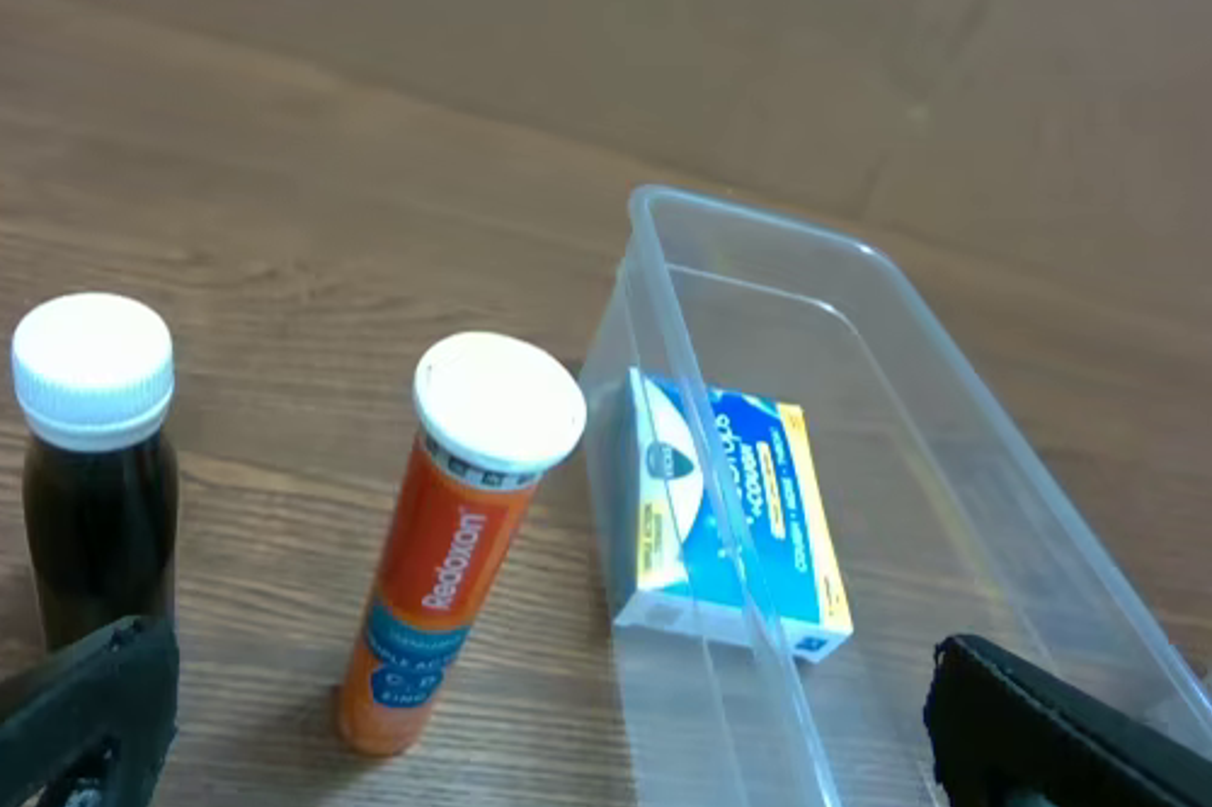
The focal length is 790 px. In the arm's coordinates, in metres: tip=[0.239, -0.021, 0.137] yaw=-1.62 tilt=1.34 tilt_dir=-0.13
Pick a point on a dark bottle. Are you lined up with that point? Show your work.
Dark bottle: at (93, 338)
Spot straight below the gripper: below the picture
Gap right in the picture ≈ -0.085 m
Gap up in the picture ≈ 0.076 m
Picture right, in the arm's axes = (cos(yaw), sin(yaw)) = (cos(-1.62), sin(-1.62)) = (-0.049, -0.999)
Picture up, in the arm's axes = (-sin(yaw), cos(yaw)) = (0.999, -0.049)
Move = gap right × picture right + gap up × picture up = -0.085 × (-0.049, -0.999) + 0.076 × (0.999, -0.049) = (0.080, 0.081) m
Goal = tip + move = (0.239, -0.021) + (0.080, 0.081) = (0.319, 0.060) m
Length of the move = √(0.080² + 0.081²) = 0.114 m
Lined up (within 0.02 m)? 0.114 ≥ 0.02, so no
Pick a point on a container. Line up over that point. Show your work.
Container: at (767, 308)
Spot straight below the gripper: below the picture
Gap right in the picture ≈ 0.134 m
Gap up in the picture ≈ 0.252 m
Picture right, in the arm's axes = (cos(yaw), sin(yaw)) = (cos(-1.62), sin(-1.62)) = (-0.049, -0.999)
Picture up, in the arm's axes = (-sin(yaw), cos(yaw)) = (0.999, -0.049)
Move = gap right × picture right + gap up × picture up = 0.134 × (-0.049, -0.999) + 0.252 × (0.999, -0.049) = (0.245, -0.146) m
Goal = tip + move = (0.239, -0.021) + (0.245, -0.146) = (0.484, -0.167) m
Length of the move = √(0.245² + (-0.146)²) = 0.285 m
Lined up already (within 0.02 m)? 0.285 ≥ 0.02, so no
